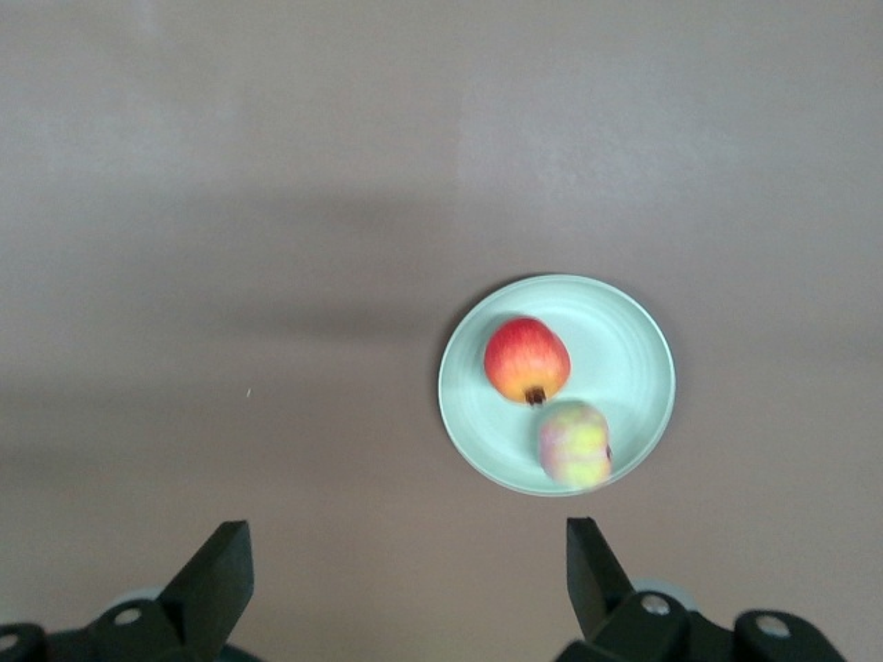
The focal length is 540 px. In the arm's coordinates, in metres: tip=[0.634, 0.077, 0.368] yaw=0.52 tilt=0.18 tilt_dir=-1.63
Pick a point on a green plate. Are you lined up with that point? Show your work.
Green plate: at (621, 357)
Where the gripper would land: (466, 296)
Offset right in the image ≈ 0.149 m
Offset up in the image ≈ -0.059 m
Image right, in the arm's axes = (cos(yaw), sin(yaw)) = (cos(0.52), sin(0.52)) = (0.868, 0.497)
Image up, in the arm's axes = (-sin(yaw), cos(yaw)) = (-0.497, 0.868)
Move = offset right * image right + offset up * image up = 0.149 * (0.868, 0.497) + (-0.059) * (-0.497, 0.868) = (0.159, 0.023) m
Target = tip + move = (0.634, 0.077) + (0.159, 0.023) = (0.793, 0.100) m
Distance to move = sqrt(0.159^2 + 0.023^2) = 0.161 m
Lined up (within 0.02 m)? 0.161 >= 0.02, so no
